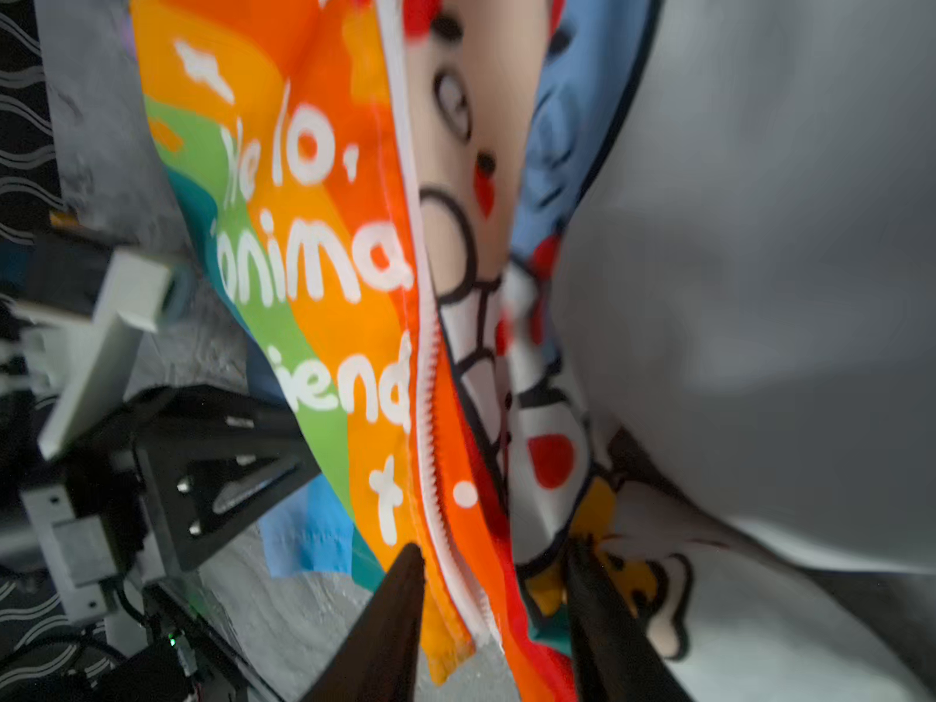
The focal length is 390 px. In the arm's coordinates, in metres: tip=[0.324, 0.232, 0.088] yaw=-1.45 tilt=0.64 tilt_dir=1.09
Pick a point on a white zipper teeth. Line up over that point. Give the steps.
White zipper teeth: at (426, 364)
Spot straight below the gripper: (489, 565)
Gap right in the image ~ -0.021 m
Gap up in the image ~ 0.044 m
Image right, in the arm's axes = (cos(yaw), sin(yaw)) = (cos(-1.45), sin(-1.45)) = (0.121, -0.993)
Image up, in the arm's axes = (-sin(yaw), cos(yaw)) = (0.993, 0.121)
Move = gap right * image right + gap up * image up = -0.021 * (0.121, -0.993) + 0.044 * (0.993, 0.121) = (0.041, 0.026) m
Target = tip + move = (0.324, 0.232) + (0.041, 0.026) = (0.365, 0.258) m
Distance to move = sqrt(0.041**2 + 0.026**2) = 0.049 m
Lined up before moving (within 0.02 m)? 0.049 >= 0.02, so no
